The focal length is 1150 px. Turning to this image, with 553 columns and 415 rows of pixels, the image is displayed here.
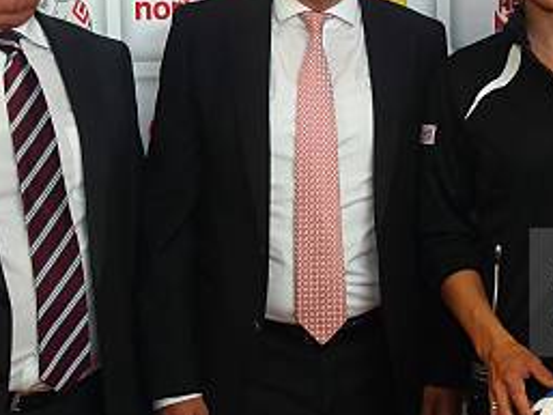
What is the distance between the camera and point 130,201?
2323 mm

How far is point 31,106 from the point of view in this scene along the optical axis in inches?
87.0

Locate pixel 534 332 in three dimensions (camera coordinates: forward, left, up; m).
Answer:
(2.05, -0.46, -0.23)

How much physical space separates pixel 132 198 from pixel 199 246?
0.55ft

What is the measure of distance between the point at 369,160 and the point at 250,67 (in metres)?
0.30

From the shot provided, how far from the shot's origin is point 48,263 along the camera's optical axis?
85.9 inches

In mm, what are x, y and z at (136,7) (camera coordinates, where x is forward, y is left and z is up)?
(2863, 341, 492)

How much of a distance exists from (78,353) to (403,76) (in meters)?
0.83

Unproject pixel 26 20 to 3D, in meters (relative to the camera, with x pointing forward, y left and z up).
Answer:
(2.27, 0.48, 0.36)

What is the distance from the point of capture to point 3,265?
7.08 feet

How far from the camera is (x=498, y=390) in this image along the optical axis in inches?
77.2

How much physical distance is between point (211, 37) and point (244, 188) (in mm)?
318

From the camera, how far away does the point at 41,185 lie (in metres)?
2.18

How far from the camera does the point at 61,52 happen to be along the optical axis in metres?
2.29

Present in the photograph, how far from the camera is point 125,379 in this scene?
2.29 m

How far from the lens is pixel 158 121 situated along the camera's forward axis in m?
2.38

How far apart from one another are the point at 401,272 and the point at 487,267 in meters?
0.23

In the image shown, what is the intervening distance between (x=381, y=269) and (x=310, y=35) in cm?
50
